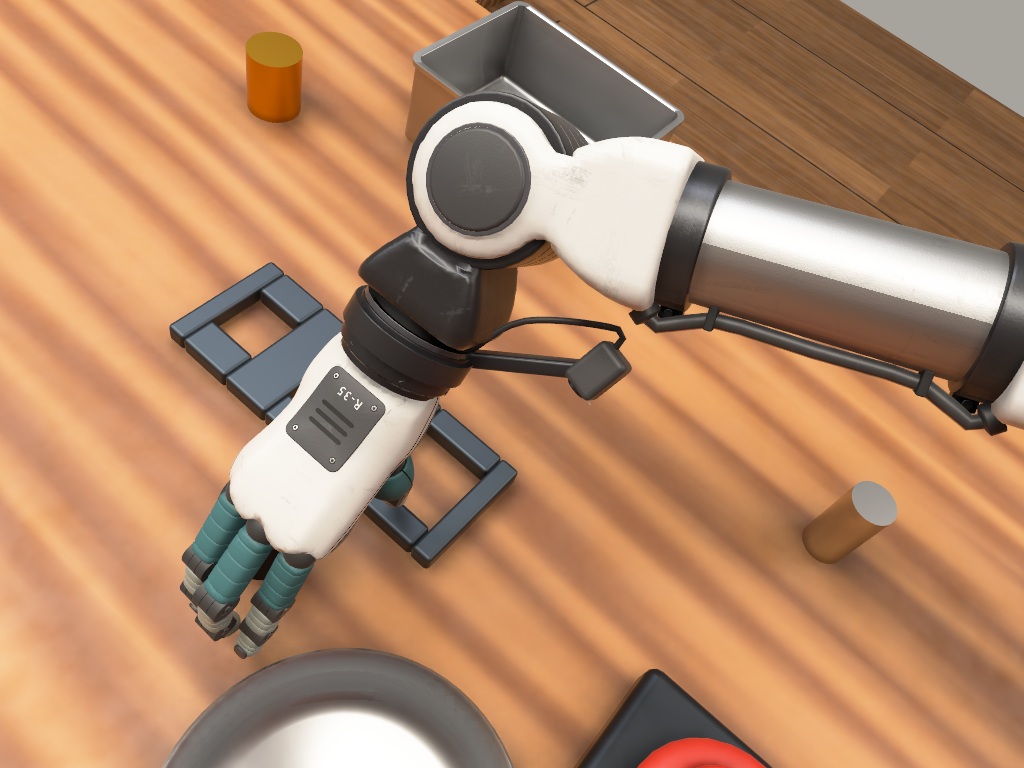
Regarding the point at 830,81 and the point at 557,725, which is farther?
the point at 830,81

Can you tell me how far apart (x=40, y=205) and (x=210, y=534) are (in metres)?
0.345

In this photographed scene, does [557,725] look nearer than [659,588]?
Yes

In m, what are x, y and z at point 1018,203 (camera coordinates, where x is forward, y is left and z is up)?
(2.472, -1.449, 0.516)

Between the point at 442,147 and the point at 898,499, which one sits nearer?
the point at 442,147

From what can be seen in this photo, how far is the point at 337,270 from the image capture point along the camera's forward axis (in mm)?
649

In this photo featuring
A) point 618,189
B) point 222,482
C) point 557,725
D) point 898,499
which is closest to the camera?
point 618,189

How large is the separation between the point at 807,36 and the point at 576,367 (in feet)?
8.897

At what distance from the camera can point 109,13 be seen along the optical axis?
0.747 m

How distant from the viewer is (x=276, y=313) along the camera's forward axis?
610 mm

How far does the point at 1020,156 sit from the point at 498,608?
8.923 ft

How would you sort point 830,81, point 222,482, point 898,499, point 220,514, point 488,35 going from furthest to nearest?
point 830,81 → point 488,35 → point 898,499 → point 222,482 → point 220,514

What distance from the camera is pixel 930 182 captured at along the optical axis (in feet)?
7.972

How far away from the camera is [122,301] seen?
0.592 metres

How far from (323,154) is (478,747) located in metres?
0.481

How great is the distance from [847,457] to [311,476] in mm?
439

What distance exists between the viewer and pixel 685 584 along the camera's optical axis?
0.571 m

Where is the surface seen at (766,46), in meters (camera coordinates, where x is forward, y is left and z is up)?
(2.627, -0.774, 1.026)

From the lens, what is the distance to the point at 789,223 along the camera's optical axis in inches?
13.08

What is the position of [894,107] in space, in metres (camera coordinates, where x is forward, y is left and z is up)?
(2.602, -1.152, 0.833)

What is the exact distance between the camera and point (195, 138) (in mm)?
690

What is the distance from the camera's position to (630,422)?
634mm

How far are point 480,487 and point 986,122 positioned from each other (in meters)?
2.733
